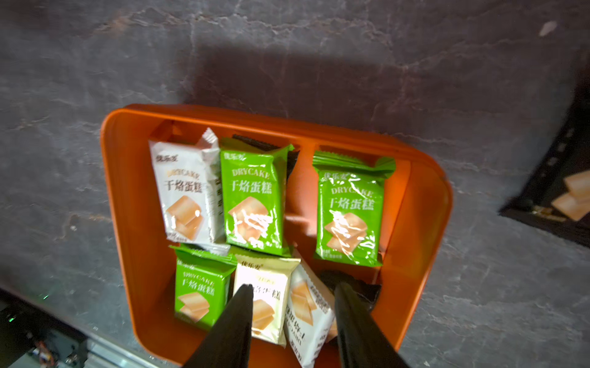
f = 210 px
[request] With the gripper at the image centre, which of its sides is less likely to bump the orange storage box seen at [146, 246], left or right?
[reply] Right
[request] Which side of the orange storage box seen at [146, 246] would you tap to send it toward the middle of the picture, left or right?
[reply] Left
